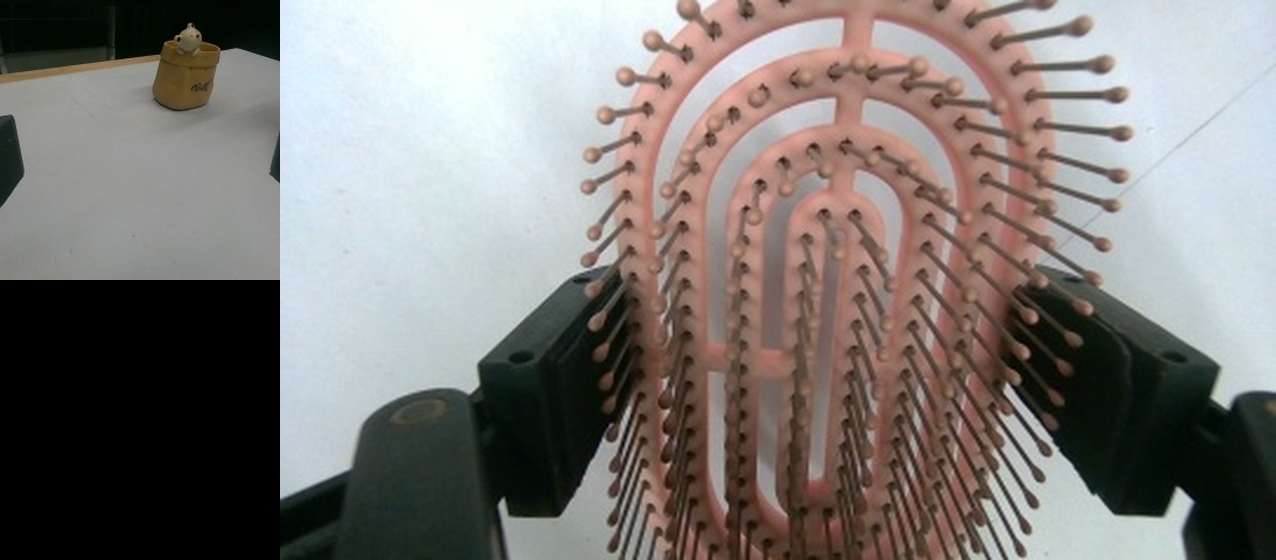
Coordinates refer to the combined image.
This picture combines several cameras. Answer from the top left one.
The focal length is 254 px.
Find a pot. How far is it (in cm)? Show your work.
Pixel: (186, 73)
Edges: (177, 110), (190, 52)
Span in the image = √((190 - 177)² + (110 - 52)²) = 59 px
True span ≈ 7.5 cm
Depth = focal length · true span / span in the image = 254 · 7.5 / 59 = 32.3 cm
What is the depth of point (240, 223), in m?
0.189
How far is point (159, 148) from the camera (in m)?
0.266
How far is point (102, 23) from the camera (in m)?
1.731
